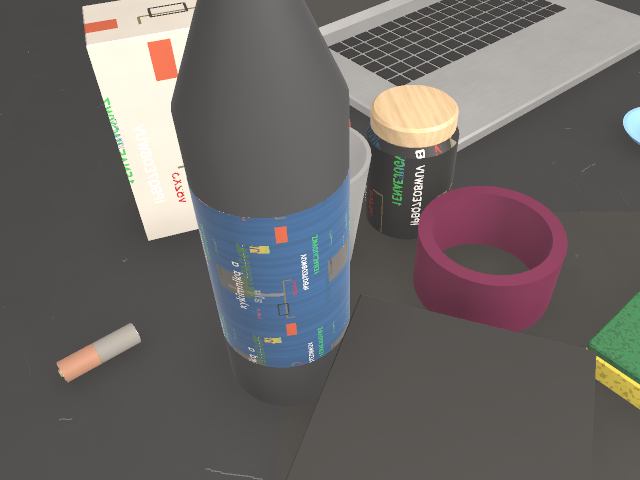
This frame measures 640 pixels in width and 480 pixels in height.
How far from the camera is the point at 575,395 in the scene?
31.5 cm

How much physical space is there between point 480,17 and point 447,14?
0.037 meters

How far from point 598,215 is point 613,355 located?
15.6 cm

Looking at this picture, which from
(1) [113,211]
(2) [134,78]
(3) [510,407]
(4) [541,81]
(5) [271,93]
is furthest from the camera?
(4) [541,81]

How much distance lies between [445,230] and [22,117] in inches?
17.08

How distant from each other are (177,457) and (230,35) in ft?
0.775

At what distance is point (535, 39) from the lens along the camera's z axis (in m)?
0.659

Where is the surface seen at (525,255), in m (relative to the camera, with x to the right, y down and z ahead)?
(0.146, 0.011, 0.436)

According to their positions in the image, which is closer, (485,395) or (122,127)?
(485,395)

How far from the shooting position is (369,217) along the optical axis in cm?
46.4

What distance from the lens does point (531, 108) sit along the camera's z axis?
0.578m

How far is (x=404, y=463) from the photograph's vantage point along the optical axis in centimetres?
29.2

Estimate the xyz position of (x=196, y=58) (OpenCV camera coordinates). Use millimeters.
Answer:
(-47, -69, 232)

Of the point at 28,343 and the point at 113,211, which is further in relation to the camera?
the point at 113,211

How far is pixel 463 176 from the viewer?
1.691 feet

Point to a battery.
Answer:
(98, 352)

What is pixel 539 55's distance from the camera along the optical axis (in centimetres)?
63.4

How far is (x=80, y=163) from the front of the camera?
1.798 feet
